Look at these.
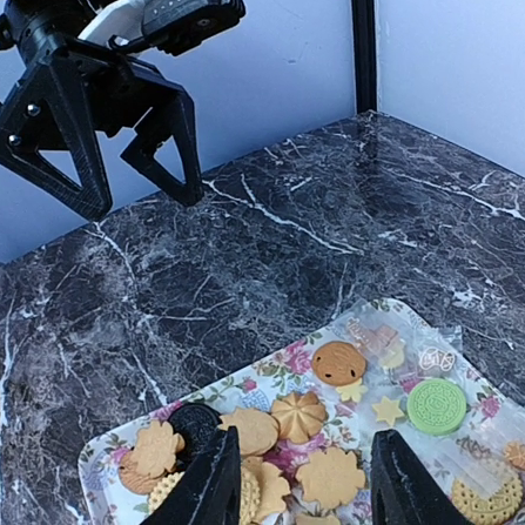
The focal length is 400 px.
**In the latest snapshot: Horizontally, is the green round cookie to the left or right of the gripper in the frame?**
Right

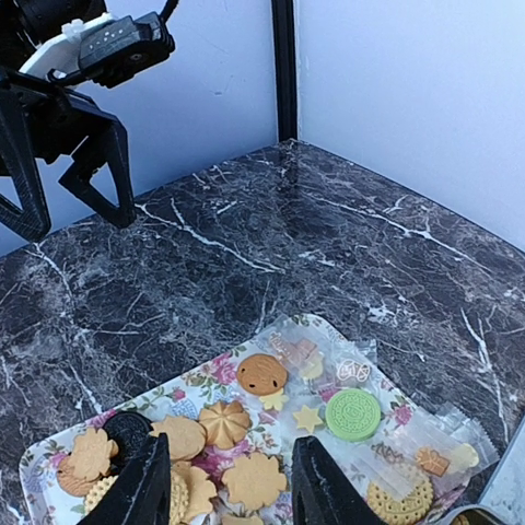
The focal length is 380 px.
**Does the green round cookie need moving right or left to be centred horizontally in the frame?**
Left

